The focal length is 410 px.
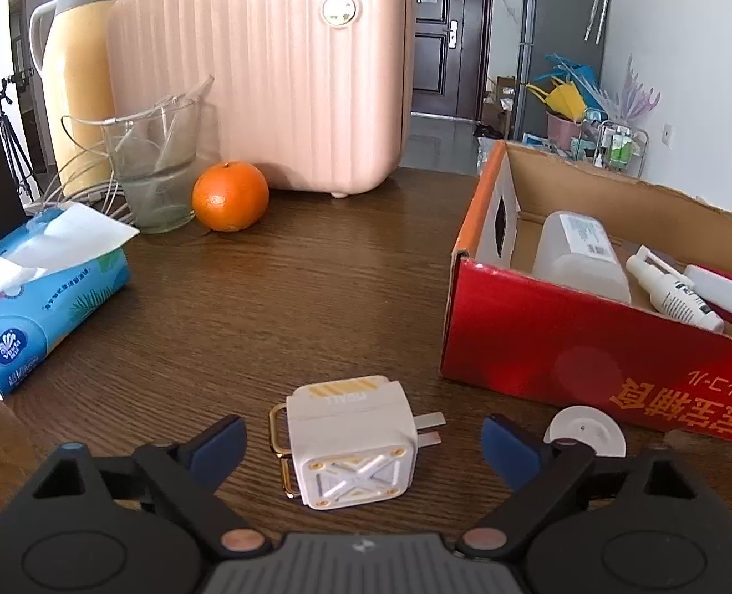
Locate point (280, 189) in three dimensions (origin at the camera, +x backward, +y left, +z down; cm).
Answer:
(-39.9, 8.5, -10.7)

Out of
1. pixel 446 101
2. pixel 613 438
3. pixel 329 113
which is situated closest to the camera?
pixel 613 438

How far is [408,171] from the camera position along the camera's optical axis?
44.7 cm

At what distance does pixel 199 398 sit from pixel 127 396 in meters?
0.043

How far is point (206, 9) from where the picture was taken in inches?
10.81

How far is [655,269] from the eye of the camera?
0.830ft

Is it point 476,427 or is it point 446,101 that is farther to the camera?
point 446,101

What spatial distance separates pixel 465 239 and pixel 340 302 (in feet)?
0.344

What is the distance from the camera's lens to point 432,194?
39.6cm

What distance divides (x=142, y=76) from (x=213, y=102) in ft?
0.291

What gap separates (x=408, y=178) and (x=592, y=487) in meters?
0.392

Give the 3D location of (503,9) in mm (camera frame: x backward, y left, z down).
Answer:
(-3348, -1400, -2980)

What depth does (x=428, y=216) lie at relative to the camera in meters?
0.354

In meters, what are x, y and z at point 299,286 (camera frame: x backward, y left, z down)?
(-0.266, 0.043, -0.007)

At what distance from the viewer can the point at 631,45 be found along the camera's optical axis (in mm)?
1593

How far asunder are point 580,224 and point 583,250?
37 millimetres

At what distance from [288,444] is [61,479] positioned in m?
0.082

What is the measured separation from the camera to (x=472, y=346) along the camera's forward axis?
18.1 centimetres

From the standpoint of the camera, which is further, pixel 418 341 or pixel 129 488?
pixel 418 341

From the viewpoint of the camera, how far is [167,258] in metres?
0.297

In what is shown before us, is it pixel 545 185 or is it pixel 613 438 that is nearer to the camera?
pixel 613 438

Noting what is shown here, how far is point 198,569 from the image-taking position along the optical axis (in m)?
0.047

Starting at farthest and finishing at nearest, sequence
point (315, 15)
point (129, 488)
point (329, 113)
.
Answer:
point (329, 113)
point (315, 15)
point (129, 488)
